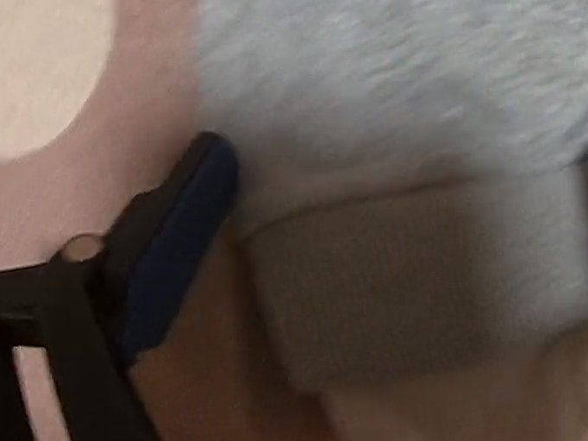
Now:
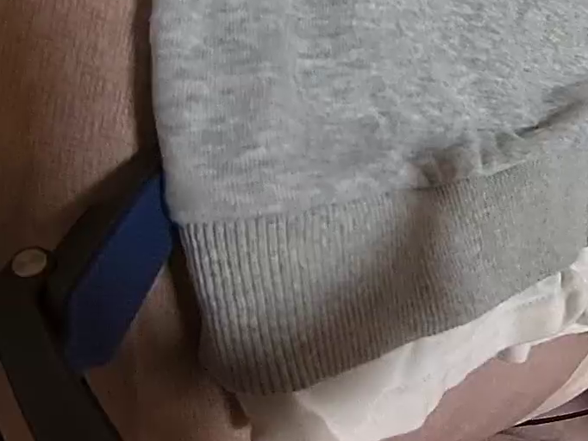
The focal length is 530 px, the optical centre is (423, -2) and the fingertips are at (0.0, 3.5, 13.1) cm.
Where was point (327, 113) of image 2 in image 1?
[399, 124]
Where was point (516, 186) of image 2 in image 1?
out of view
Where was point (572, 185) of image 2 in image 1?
out of view
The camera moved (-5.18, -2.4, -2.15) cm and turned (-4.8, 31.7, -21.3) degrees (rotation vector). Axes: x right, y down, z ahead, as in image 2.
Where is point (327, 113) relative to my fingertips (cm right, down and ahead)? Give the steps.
In image 1: (399, 124)
Lens distortion: small
Corrected for the turn = (399, 124) rotated by (4.8, -31.7, 21.3) degrees = (22, 17)
Parallax in x = 22 − 327 = -305 px
Pixels from centre = 22 − 423 = -401 px
Depth = (focal length × move right − pixels from centre × move ahead) ÷ parallax = (530 × (-5.18) − (-401) × (-2.15)) ÷ (-305) = (-2745.4 − 862.15) ÷ (-305) = -3607.55 ÷ (-305) = 11.8 cm
Right of the camera = (x − centre x) × depth ÷ focal length = (327 − 423) × 11.8 ÷ 530 = -2.1 cm
Down from the camera = (y − centre y) × depth ÷ focal length = (113 − (-2)) × 11.8 ÷ 530 = 2.6 cm
Offset = (right, down, depth) − fingertips = (-2.1, 2.6, 11.8) − (0.0, 3.5, 13.1) = (-2.1, -0.9, -1.3) cm
Between the fingers? maybe
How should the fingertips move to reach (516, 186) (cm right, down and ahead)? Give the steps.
In image 1: out of view, so can't triangulate
Depth ≈ 15.5 cm
Right of the camera ≈ 2.9 cm
Down from the camera ≈ 5.8 cm
Offset = (right, down, depth) − fingertips = (2.9, 5.8, 15.5) − (0.0, 3.5, 13.1) = (2.9, 2.3, 2.4) cm
Between the fingers? no
